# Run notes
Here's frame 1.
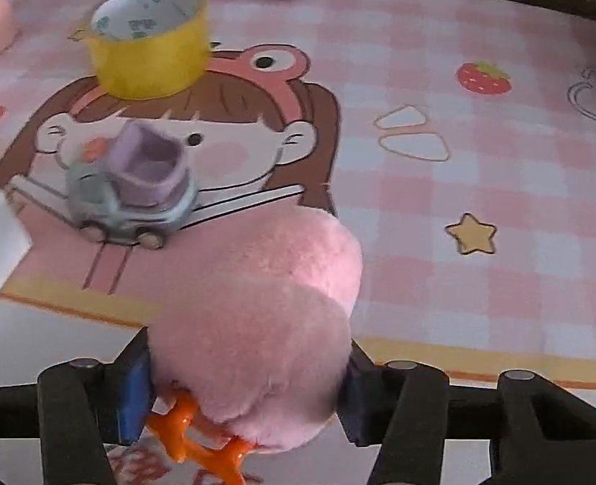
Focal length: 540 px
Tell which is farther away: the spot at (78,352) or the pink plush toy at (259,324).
The spot at (78,352)
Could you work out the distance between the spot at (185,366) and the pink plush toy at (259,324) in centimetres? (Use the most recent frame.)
Roughly 1.8 centimeters
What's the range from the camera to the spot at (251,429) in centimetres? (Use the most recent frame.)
Roughly 10.6 centimeters
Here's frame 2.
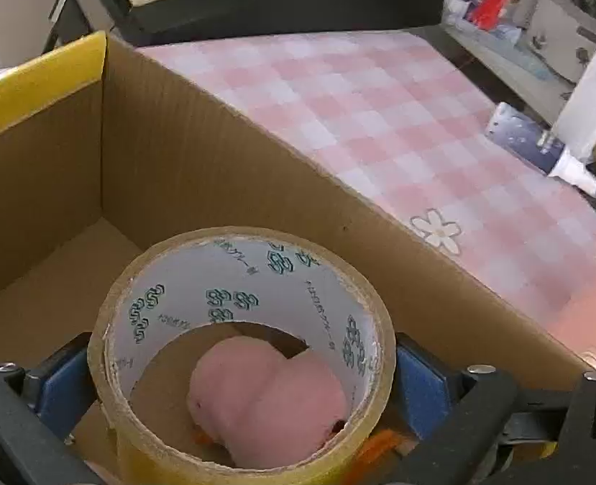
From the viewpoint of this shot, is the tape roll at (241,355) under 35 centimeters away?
Yes
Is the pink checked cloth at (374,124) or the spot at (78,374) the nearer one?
The spot at (78,374)
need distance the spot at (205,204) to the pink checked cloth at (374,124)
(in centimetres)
Roughly 22.7 centimeters
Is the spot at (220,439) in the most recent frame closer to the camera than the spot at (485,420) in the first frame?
No
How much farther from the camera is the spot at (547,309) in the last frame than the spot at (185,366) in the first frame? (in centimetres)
22.0 centimeters
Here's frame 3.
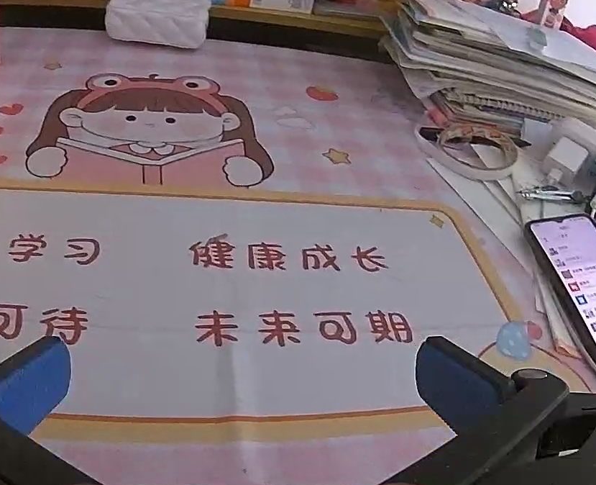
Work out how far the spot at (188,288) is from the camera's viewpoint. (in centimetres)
Roughly 32.4 centimeters
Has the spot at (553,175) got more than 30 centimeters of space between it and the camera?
Yes
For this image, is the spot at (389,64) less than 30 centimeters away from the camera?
No
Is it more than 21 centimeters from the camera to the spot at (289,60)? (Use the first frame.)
Yes
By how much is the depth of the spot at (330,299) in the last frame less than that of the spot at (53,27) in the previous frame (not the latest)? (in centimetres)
81.5 centimeters
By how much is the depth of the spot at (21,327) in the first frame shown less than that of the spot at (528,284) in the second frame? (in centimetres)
12.7 centimeters
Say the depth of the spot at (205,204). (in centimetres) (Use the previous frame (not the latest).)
Roughly 22.2 centimeters
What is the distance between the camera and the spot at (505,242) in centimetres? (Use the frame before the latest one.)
Roughly 36.2 centimeters
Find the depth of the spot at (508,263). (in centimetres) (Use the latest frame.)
Roughly 41.3 centimeters
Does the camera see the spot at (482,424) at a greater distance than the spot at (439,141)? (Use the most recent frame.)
No
